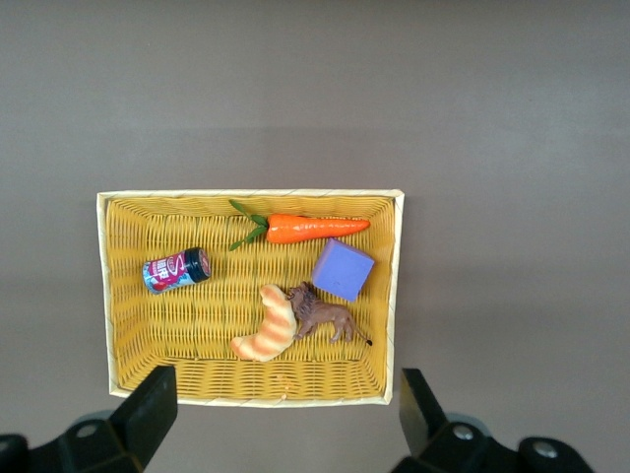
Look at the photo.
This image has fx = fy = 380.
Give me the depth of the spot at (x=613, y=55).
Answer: 52.5 cm.
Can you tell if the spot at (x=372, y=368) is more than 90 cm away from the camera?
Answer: No.
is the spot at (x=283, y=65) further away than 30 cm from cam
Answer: Yes.
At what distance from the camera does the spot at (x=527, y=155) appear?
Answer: 54.2 cm.
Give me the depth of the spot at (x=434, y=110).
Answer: 53.3 cm.
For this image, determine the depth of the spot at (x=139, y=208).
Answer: 51.6 cm.
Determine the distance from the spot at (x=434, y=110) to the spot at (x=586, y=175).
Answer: 24.2 cm.
